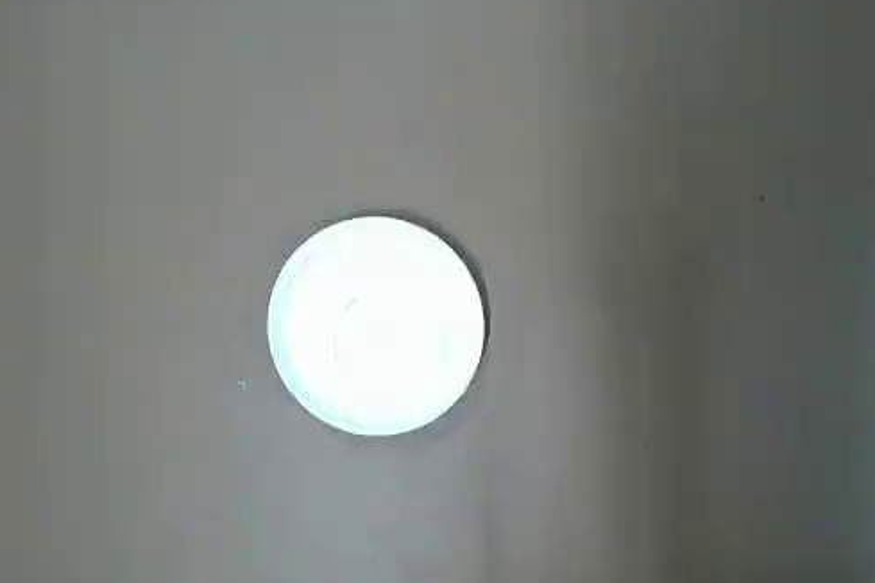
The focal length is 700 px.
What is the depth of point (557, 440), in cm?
60.8
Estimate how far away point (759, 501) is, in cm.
60.5
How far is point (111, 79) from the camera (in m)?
0.586
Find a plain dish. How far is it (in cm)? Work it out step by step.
Position in the image: (380, 326)
Edges: (267, 325), (487, 325)
Apparent span = 487 - 267 = 220 px
True span: about 18.8 cm
Depth = focal length * true span / apparent span = 700 * 18.8 / 220 = 59.8 cm
